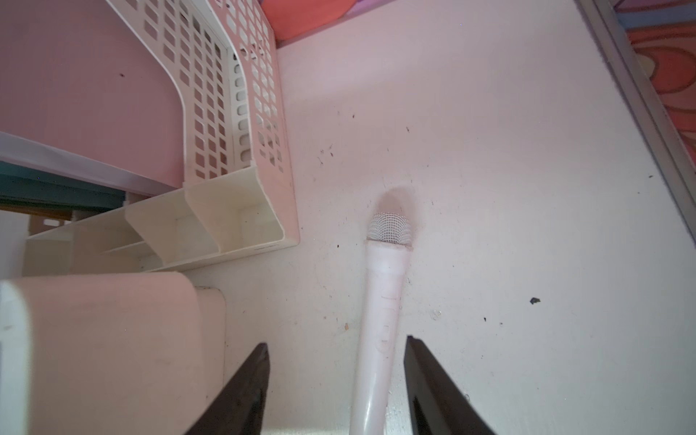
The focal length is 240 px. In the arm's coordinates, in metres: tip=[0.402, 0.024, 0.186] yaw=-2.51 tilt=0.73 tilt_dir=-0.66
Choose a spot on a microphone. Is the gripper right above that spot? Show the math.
Microphone: pixel (382, 301)
Going straight down, the gripper lands at: (375, 311)
Offset right in the picture ≈ 0.008 m
Offset up in the picture ≈ 0.009 m
Picture right, in the arm's axes = (cos(yaw), sin(yaw)) = (cos(-2.51), sin(-2.51)) = (-0.807, -0.590)
Picture up, in the arm's axes = (-sin(yaw), cos(yaw)) = (0.590, -0.807)
Move = offset right × picture right + offset up × picture up = 0.008 × (-0.807, -0.590) + 0.009 × (0.590, -0.807) = (-0.001, -0.012) m
Goal = tip + move = (0.402, 0.024) + (-0.001, -0.012) = (0.401, 0.012) m
Distance to move = √((-0.001)² + (-0.012)²) = 0.012 m
Lined up (within 0.02 m)? 0.012 < 0.02, so yes
